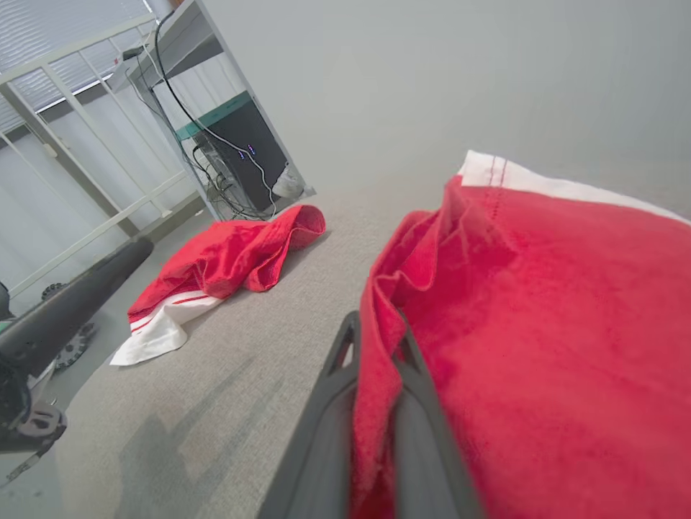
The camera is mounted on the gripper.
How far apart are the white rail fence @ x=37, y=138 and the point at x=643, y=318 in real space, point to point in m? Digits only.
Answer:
3.05
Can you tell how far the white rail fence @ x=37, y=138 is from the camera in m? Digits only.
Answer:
2.30
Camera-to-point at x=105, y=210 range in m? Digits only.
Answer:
2.55
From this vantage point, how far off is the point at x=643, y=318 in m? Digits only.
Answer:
0.12
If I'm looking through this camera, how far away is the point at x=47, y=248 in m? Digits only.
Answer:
2.37
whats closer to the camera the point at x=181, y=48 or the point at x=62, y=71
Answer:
point at x=181, y=48
